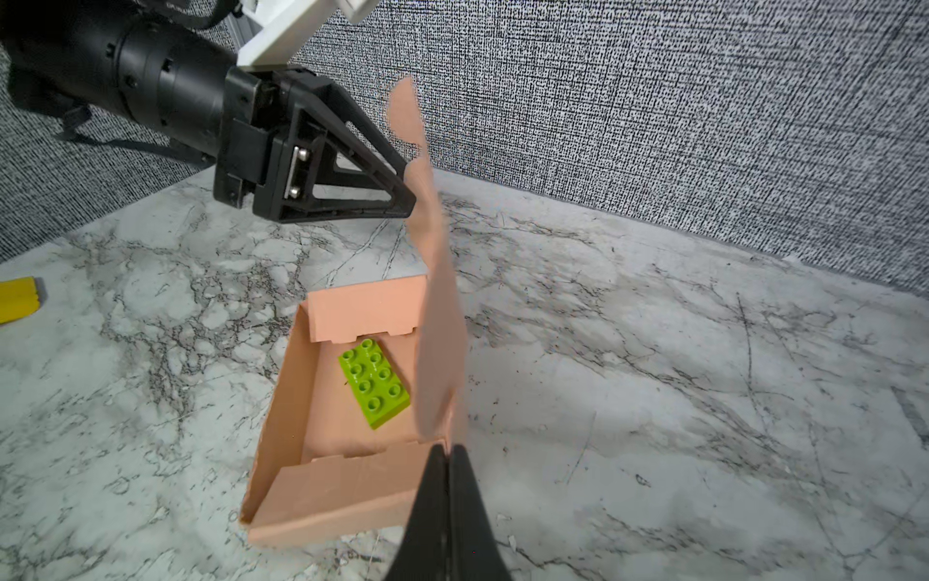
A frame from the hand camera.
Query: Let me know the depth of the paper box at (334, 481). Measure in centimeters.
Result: 19 cm
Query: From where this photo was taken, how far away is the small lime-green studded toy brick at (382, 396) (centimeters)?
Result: 23 cm
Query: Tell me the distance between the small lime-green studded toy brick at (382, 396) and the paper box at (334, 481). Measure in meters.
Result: 0.06 m
